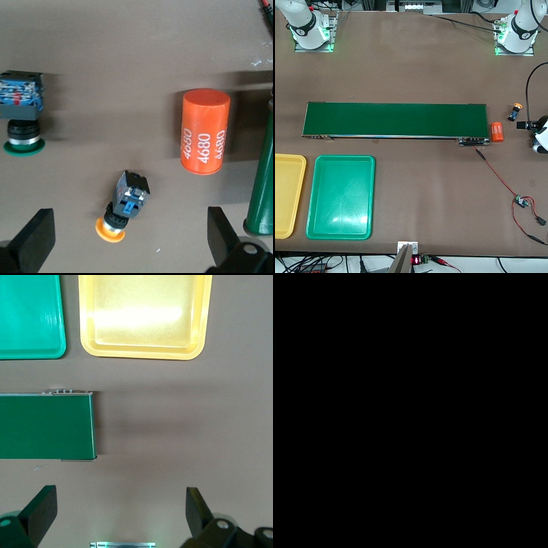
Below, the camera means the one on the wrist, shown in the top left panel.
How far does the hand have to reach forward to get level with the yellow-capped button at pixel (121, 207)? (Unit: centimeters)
around 12.3 cm
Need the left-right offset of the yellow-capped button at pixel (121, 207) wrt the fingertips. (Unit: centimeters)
left by 2.1 cm
